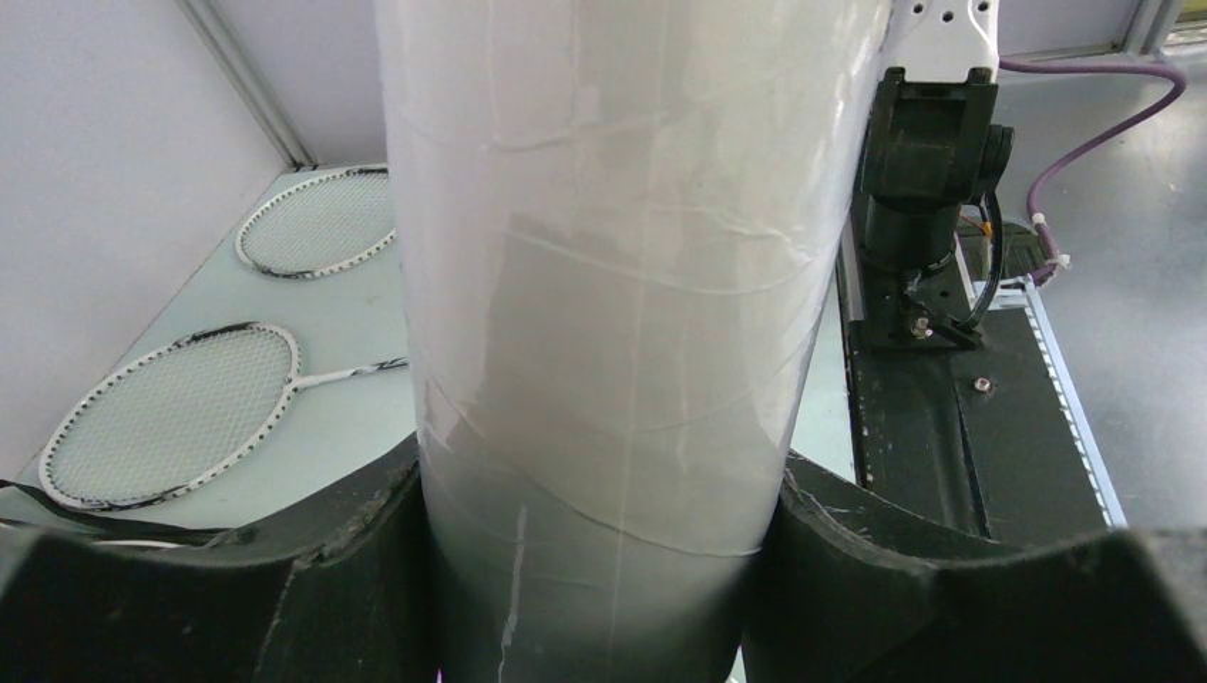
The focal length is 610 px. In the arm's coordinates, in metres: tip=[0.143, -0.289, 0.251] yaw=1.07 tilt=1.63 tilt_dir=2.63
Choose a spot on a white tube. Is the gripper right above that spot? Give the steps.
White tube: pixel (626, 134)
Where the gripper would land: (703, 680)
Offset right in the picture ≈ 0.024 m (measured parallel to the ground, though from here the point appears left of the landing spot)
Offset up in the picture ≈ -0.037 m (measured parallel to the ground, though from here the point appears above the landing spot)
Picture right, in the arm's axes = (cos(yaw), sin(yaw)) = (cos(1.07), sin(1.07)) = (0.480, 0.877)
Picture up, in the arm's axes = (-sin(yaw), cos(yaw)) = (-0.877, 0.480)
Move = offset right · picture right + offset up · picture up = 0.024 · (0.480, 0.877) + (-0.037) · (-0.877, 0.480) = (0.044, 0.003) m
New position = tip + move = (0.143, -0.289) + (0.044, 0.003) = (0.187, -0.286) m
Length of the move = √(0.044² + 0.003²) = 0.044 m
Lined up (within 0.02 m)? 0.044 ≥ 0.02, so no
